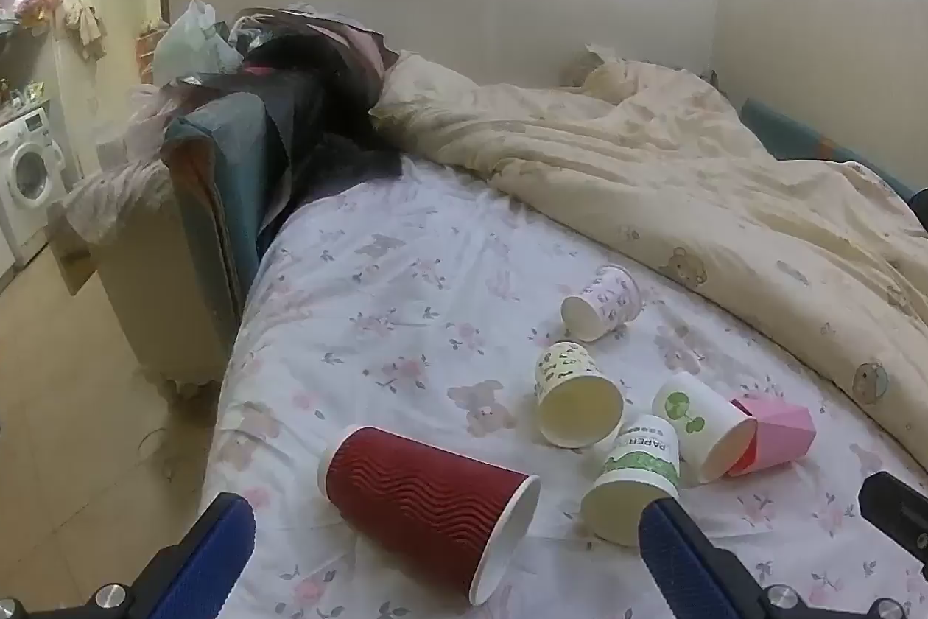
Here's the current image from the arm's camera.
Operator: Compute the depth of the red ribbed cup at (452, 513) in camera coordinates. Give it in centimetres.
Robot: 23.3 centimetres
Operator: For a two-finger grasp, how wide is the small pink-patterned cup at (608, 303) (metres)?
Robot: 0.052 metres
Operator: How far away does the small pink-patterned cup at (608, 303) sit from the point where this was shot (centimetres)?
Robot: 43.8 centimetres
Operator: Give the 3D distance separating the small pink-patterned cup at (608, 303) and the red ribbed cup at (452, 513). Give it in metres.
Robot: 0.298 metres
